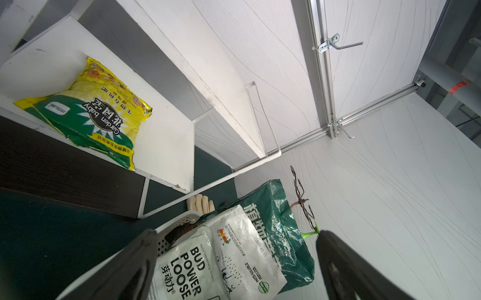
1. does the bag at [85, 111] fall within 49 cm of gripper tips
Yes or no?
yes
